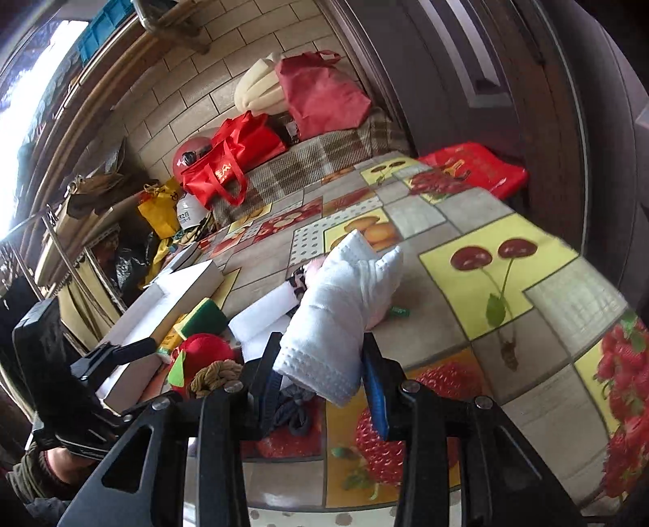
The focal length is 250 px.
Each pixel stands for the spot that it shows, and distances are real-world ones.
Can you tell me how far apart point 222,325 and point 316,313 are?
0.732 feet

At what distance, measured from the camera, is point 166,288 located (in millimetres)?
506

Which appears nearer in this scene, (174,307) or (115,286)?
(174,307)

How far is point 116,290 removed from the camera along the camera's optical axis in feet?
3.266

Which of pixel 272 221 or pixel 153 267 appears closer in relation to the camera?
pixel 272 221

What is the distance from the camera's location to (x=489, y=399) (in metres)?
0.061

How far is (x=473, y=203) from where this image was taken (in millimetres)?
254

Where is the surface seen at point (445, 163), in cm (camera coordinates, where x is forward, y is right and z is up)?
(63.2, 37.2, 33.6)

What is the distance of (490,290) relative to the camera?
0.158 meters

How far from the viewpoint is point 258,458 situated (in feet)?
0.444

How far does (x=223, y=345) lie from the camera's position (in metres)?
0.198

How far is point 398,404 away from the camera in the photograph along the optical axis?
0.070 meters

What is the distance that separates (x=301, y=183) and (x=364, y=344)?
0.792 meters

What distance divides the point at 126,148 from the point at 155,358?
1428 mm

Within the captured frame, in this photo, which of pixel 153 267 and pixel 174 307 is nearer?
pixel 174 307

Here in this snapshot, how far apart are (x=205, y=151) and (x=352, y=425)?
3.569 ft

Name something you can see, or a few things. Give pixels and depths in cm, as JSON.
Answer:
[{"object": "white cloth glove", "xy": [345, 300], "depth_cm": 11.0}]

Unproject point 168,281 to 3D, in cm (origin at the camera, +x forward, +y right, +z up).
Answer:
(48.6, -34.2, -1.4)
